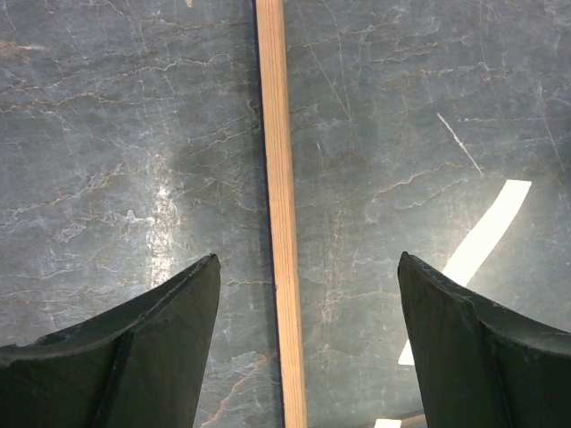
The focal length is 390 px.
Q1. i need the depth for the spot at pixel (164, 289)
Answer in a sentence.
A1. Relative to the camera, the spot at pixel (164, 289) sits at a depth of 4.3 inches.

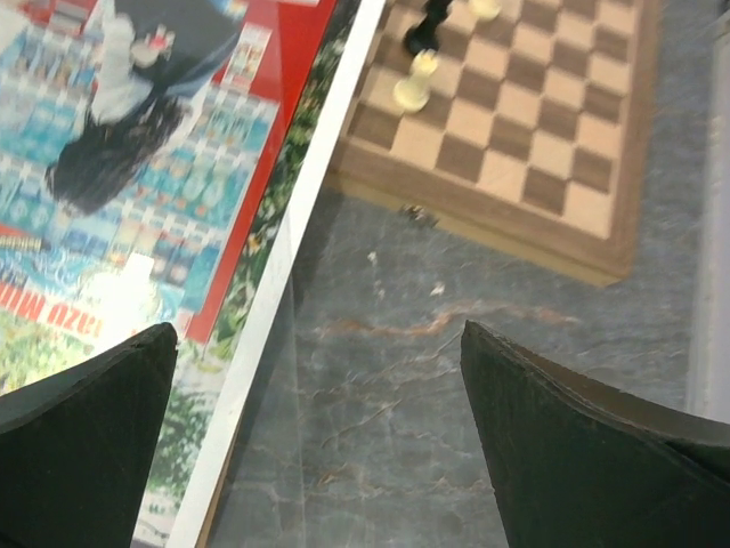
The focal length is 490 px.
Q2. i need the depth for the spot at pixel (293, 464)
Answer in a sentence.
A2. Relative to the camera, the spot at pixel (293, 464) sits at a depth of 10.8 inches.

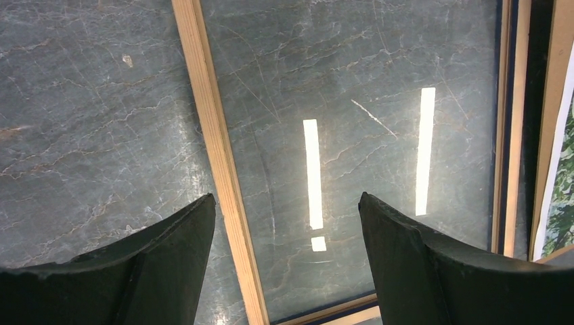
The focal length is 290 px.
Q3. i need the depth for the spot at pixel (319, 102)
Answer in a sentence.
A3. Relative to the camera, the spot at pixel (319, 102) sits at a depth of 11.1 inches.

